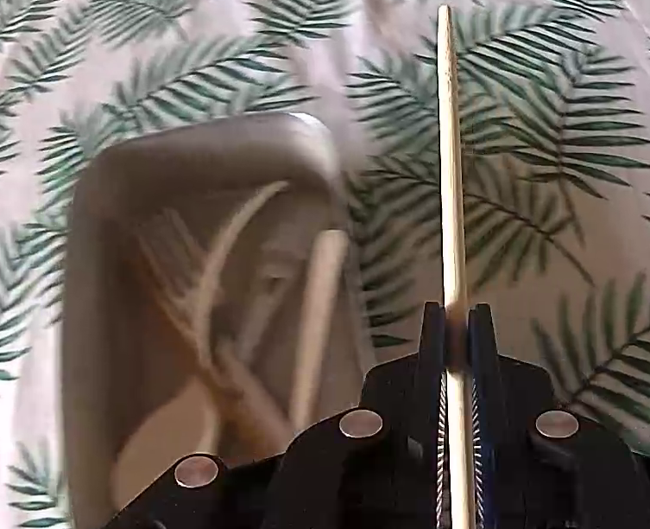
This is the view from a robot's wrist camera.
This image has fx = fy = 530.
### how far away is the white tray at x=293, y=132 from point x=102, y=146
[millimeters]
The distance is about 146 mm.

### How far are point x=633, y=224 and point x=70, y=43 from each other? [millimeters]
~405 mm

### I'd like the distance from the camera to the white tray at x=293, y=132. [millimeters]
Approximately 228 mm.

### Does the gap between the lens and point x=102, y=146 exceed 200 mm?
yes

